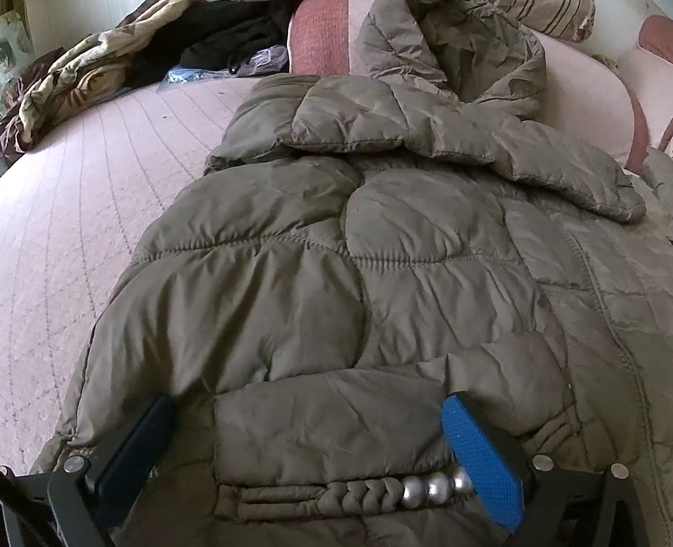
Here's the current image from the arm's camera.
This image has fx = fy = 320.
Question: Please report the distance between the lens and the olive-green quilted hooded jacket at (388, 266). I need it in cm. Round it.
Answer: About 13 centimetres.

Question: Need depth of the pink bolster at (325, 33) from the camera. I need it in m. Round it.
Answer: About 0.43 metres.

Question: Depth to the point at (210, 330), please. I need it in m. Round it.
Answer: About 0.10 metres.

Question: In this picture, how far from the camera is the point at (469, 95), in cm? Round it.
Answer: About 38 centimetres.

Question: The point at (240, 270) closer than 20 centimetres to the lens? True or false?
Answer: True.

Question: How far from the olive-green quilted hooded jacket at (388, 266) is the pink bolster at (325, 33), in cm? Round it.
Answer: About 51 centimetres.

